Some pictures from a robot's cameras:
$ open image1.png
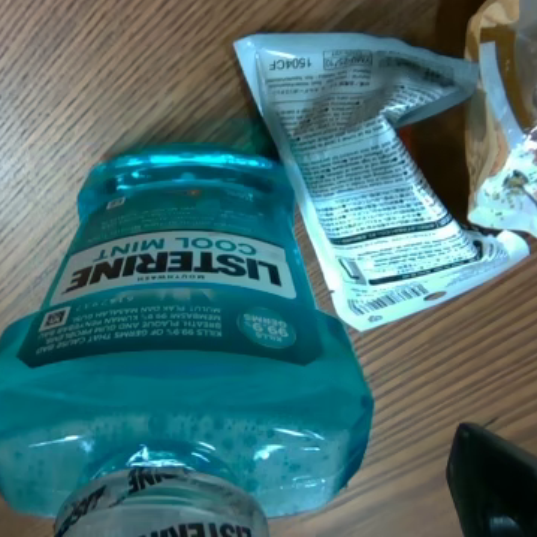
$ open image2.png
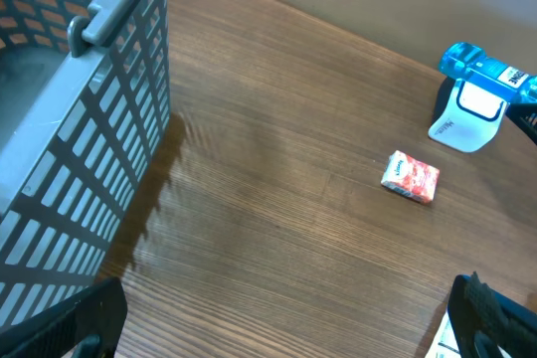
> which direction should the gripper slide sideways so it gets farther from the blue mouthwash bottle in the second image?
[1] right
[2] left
2
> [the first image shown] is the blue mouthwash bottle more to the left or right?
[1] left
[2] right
1
